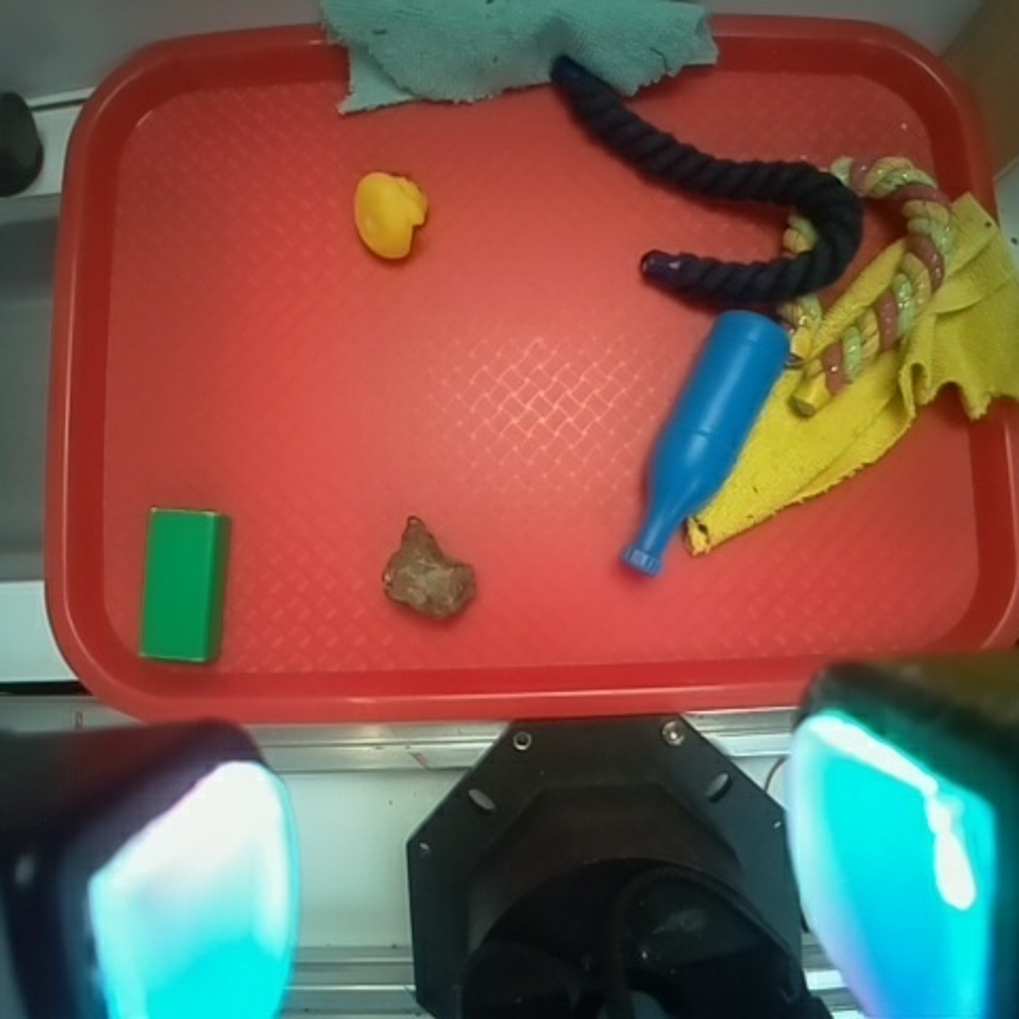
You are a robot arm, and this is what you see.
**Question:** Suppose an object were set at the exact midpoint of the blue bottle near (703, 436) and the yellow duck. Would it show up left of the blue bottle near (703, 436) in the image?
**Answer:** Yes.

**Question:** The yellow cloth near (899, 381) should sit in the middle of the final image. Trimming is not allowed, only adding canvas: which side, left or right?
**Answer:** Right.

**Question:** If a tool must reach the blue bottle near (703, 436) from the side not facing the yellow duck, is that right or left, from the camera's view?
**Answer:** Right.

